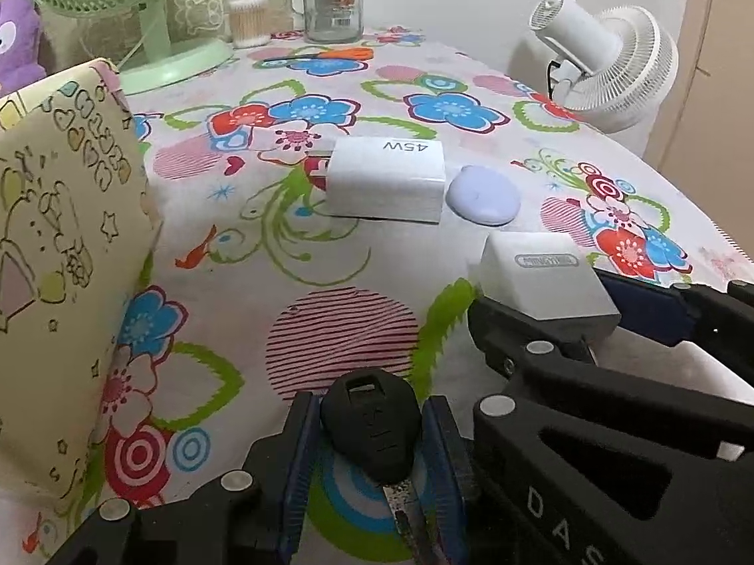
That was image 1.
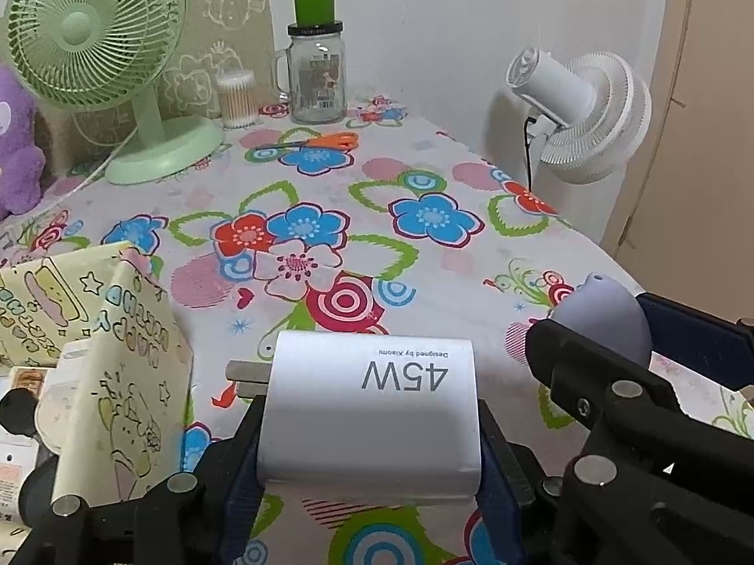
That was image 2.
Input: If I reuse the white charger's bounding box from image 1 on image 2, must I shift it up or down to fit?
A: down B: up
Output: A: down
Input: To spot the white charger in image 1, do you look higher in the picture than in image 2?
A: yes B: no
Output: A: yes
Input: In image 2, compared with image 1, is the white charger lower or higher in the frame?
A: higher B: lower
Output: B: lower
